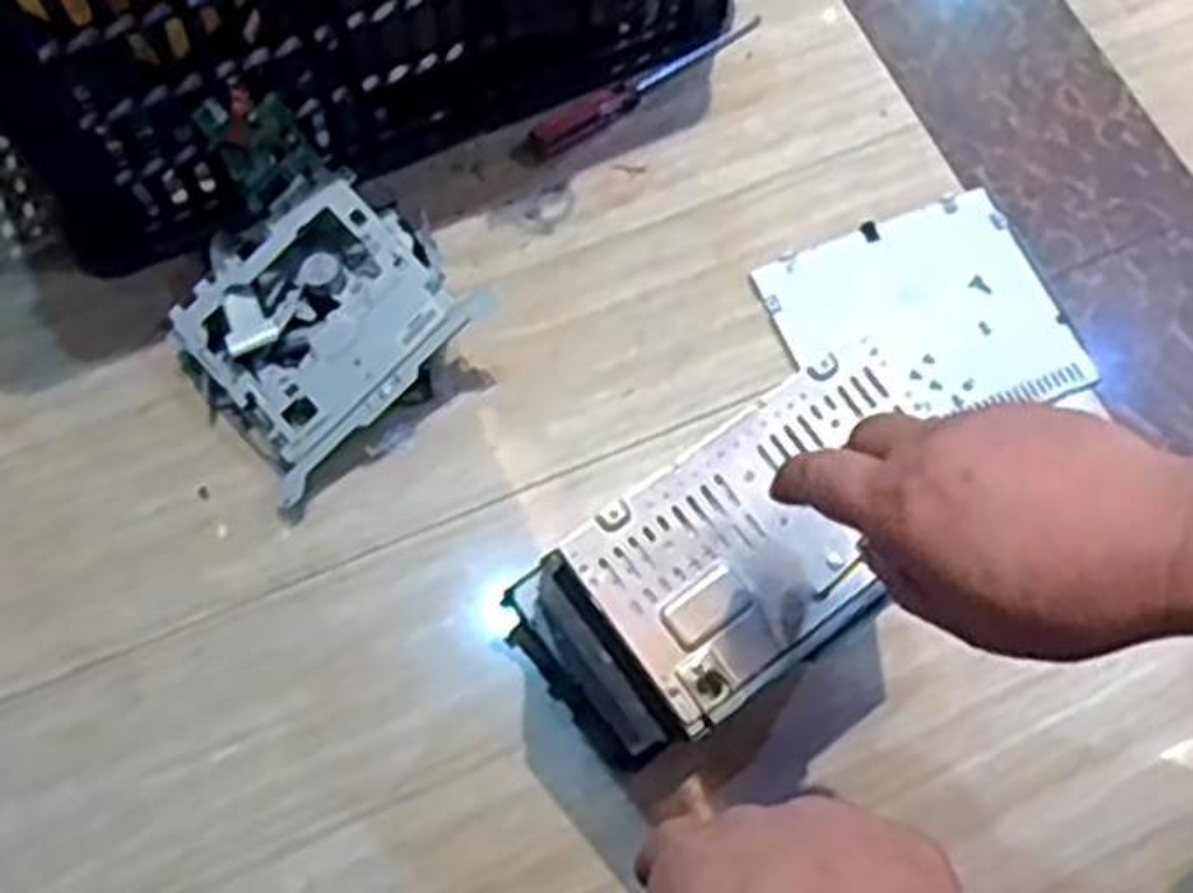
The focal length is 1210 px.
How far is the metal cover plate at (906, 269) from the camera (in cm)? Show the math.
Opposite edges: (760, 302), (1024, 253)
True span across the line of sight: about 17.6 cm
Span in the image = sqrt((1024 - 760)^2 + (302 - 253)^2) = 269 px
Depth = focal length * true span / span in the image = 1210 * 17.6 / 269 = 79.2 cm
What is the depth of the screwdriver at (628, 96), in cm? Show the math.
Opposite edges: (527, 149), (760, 17)
True span across the line of sight: about 18.8 cm
Span in the image = sqrt((760 - 527)^2 + (149 - 17)^2) = 268 px
Depth = focal length * true span / span in the image = 1210 * 18.8 / 268 = 84.9 cm
